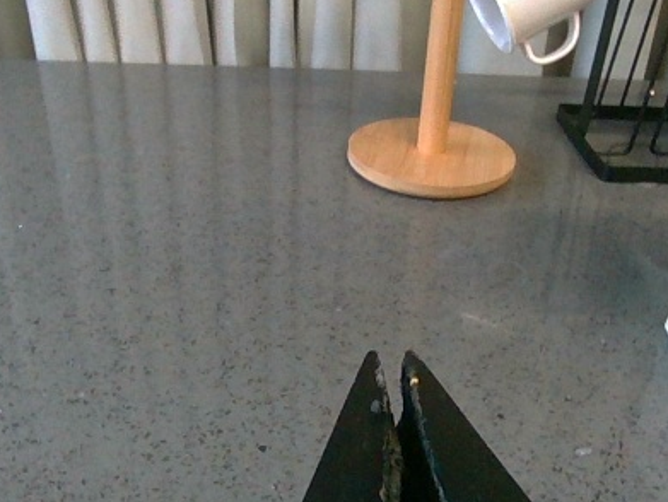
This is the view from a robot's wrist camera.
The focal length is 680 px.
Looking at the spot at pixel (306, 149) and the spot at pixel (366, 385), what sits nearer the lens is the spot at pixel (366, 385).
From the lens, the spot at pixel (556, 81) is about 73.5 cm away.
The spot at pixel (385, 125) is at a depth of 55.5 cm.
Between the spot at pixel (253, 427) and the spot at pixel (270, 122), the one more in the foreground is the spot at pixel (253, 427).
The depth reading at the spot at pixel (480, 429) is 30.0 cm.
